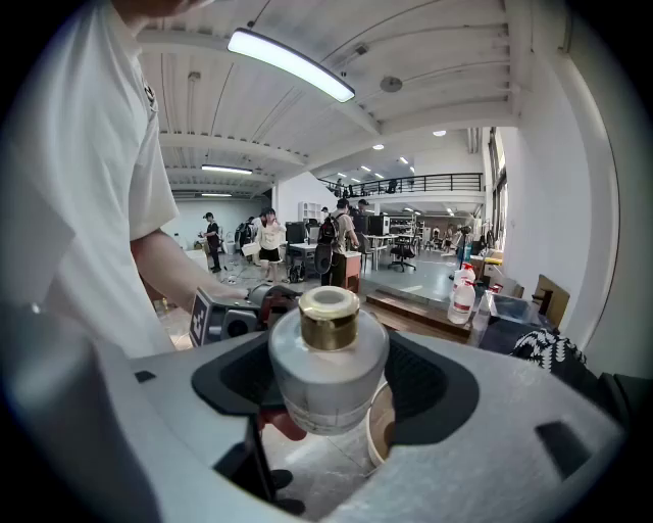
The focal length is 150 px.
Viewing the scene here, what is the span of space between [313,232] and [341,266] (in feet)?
6.436

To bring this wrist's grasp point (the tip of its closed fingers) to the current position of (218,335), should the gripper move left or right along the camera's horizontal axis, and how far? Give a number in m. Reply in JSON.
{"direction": "left", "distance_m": 0.096}

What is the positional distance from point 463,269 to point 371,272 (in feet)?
6.516

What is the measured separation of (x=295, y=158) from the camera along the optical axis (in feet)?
10.758

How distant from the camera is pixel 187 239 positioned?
4.387 meters

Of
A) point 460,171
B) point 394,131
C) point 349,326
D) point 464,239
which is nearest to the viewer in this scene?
point 349,326

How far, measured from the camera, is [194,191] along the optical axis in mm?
4269

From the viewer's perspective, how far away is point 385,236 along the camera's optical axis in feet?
11.990

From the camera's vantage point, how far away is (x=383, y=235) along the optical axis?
3.620 metres

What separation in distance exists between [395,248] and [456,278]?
2.112m

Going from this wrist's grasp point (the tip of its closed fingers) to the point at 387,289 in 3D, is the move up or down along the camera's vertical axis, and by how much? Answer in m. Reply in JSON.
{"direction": "down", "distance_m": 0.452}

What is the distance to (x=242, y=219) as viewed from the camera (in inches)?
217.12

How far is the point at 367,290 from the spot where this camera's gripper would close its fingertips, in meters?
2.812

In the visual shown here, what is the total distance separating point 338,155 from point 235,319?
353.2cm

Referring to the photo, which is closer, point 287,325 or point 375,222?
point 287,325

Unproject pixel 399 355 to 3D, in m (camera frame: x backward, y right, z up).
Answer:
(-0.066, 0.036, -0.048)

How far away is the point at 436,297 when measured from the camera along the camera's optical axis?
210.9cm

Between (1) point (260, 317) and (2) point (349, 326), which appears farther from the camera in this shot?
(1) point (260, 317)

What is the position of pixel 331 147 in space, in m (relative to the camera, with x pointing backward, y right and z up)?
(-2.897, 0.077, 2.460)

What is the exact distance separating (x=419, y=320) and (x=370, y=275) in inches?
62.75

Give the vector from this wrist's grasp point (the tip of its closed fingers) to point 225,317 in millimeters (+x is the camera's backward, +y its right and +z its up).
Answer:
(-17, -87, 1)

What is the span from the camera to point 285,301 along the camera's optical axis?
7.40 inches

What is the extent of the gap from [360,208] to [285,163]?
2.372 m

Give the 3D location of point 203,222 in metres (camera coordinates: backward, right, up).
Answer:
(-4.687, -4.566, 1.434)

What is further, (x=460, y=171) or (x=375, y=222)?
(x=460, y=171)

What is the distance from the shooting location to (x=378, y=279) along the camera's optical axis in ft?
10.018

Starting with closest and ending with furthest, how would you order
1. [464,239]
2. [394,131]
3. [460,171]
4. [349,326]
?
[349,326] → [394,131] → [464,239] → [460,171]
